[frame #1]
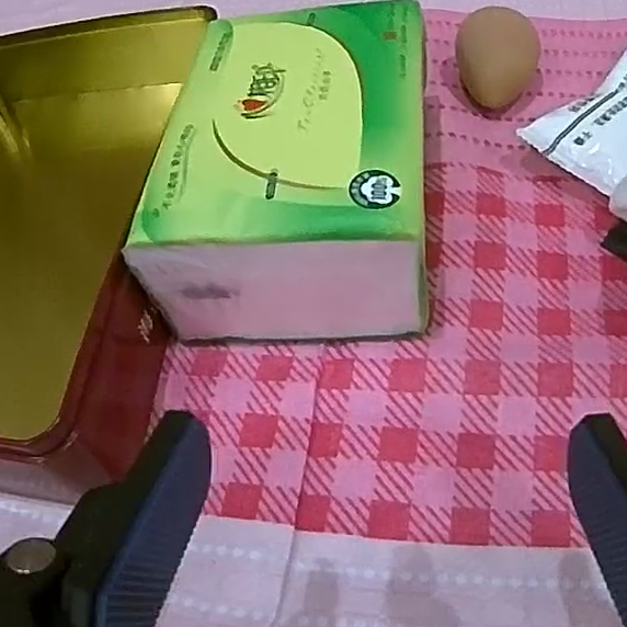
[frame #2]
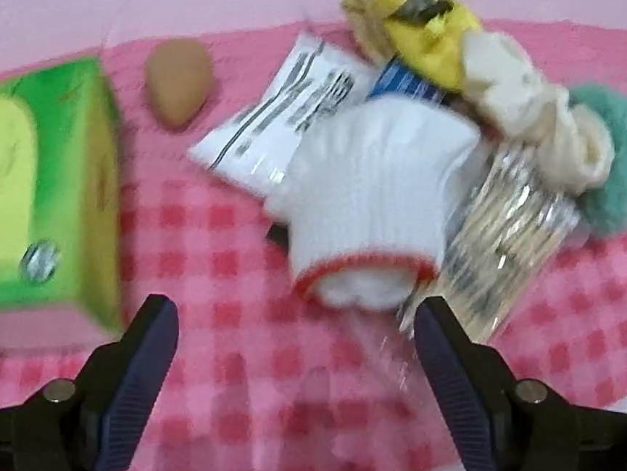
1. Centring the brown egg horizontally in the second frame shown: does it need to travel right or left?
Right
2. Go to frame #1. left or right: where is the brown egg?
Right
